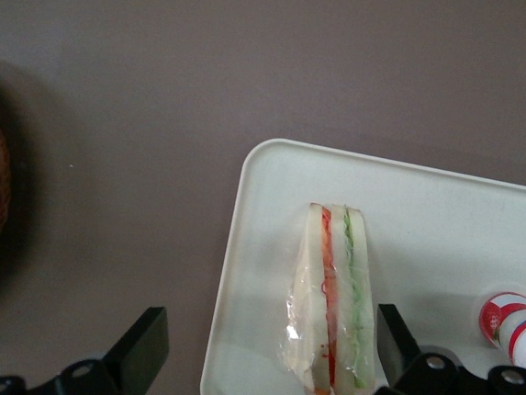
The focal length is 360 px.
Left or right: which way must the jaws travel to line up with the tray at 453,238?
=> right
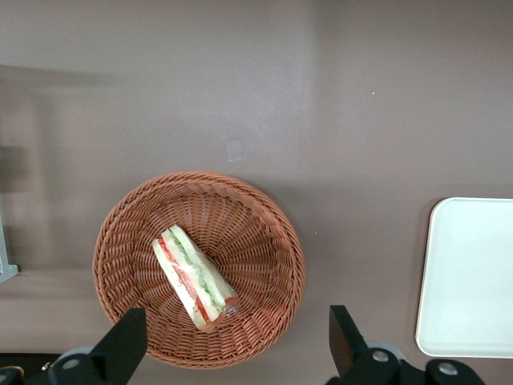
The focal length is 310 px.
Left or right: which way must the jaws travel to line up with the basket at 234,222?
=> left
